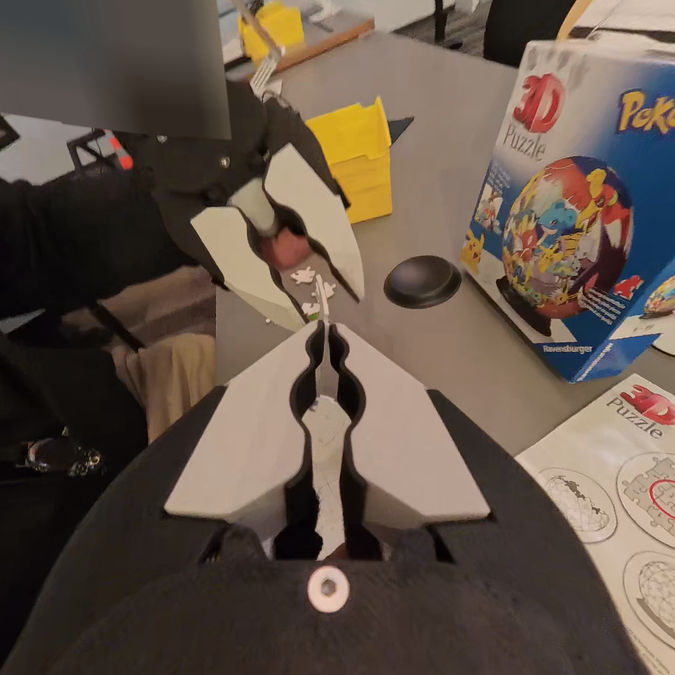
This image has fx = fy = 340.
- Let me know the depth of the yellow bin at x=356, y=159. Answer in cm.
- 47.6 centimetres
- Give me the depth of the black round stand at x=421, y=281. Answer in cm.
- 40.8 centimetres
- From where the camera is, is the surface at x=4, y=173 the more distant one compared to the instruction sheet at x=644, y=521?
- yes
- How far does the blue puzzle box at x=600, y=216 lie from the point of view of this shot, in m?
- 0.242 metres
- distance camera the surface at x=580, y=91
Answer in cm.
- 24.5 centimetres
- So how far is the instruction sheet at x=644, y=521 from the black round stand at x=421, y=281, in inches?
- 11.1 inches
